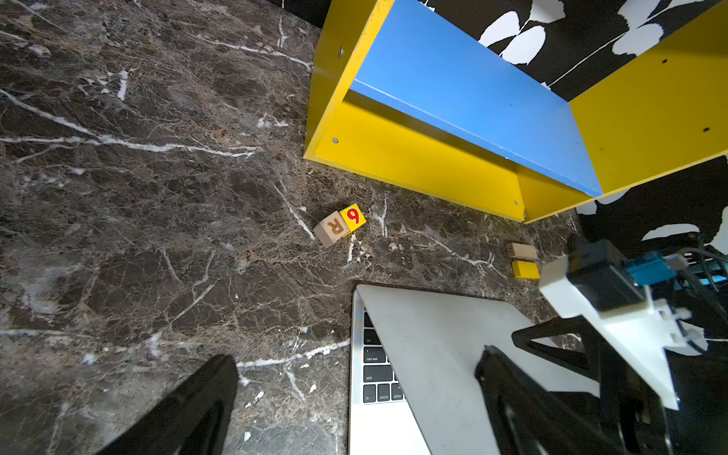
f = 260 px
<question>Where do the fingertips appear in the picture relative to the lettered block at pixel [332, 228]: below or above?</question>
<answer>below</answer>
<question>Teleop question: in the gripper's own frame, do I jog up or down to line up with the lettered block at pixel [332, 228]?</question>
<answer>down</answer>
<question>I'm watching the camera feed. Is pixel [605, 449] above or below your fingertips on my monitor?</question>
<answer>below</answer>
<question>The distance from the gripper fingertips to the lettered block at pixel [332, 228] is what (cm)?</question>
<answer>22.4</answer>
